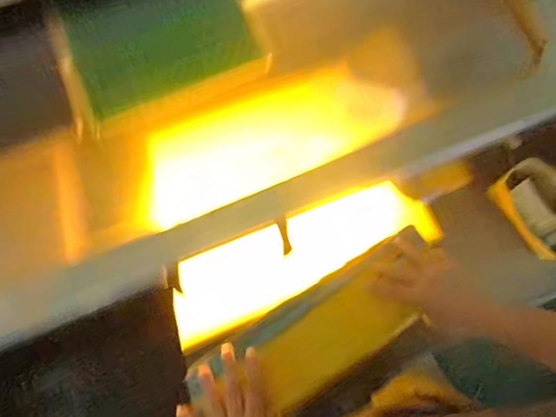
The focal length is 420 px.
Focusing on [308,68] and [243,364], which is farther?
[308,68]

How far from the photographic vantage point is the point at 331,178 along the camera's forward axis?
104.0 cm

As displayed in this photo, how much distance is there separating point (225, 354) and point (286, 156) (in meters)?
0.593

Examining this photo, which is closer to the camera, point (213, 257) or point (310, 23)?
point (310, 23)

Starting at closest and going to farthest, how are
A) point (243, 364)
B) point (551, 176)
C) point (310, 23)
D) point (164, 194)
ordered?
point (243, 364) → point (551, 176) → point (310, 23) → point (164, 194)

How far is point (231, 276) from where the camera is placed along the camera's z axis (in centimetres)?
107.1

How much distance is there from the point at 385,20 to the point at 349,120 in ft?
0.792

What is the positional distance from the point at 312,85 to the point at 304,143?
0.145 meters

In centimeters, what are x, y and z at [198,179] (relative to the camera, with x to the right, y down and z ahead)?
(-19.6, -7.4, 105.9)

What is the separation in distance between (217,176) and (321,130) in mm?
288

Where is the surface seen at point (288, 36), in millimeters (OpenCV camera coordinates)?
(25, -401, 953)

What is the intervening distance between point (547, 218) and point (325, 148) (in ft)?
1.722

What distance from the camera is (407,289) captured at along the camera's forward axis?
0.589 metres

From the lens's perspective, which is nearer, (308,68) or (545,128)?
(545,128)

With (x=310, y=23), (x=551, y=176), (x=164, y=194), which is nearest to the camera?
(x=551, y=176)

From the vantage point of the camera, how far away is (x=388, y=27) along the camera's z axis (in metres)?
0.882

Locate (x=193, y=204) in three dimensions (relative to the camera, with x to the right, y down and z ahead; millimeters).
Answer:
(-211, -11, 1073)

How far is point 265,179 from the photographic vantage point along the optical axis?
1079 mm

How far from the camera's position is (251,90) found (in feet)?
3.308

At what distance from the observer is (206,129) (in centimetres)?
103.0

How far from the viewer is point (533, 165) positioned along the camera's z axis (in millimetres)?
819

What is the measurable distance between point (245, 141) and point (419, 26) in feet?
1.599

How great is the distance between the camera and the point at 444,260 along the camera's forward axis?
0.605 metres
